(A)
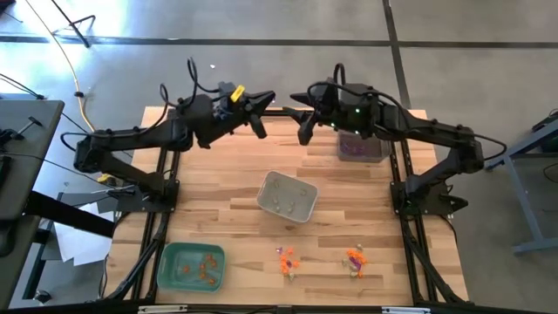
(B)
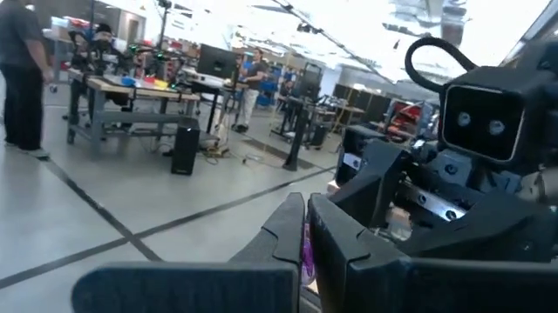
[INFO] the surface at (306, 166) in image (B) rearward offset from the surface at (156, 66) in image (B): 1.38 m.
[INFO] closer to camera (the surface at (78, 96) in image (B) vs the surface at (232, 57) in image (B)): The surface at (78, 96) in image (B).
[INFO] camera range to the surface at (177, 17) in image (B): 5.16 m.
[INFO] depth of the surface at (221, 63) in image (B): 3.90 m.
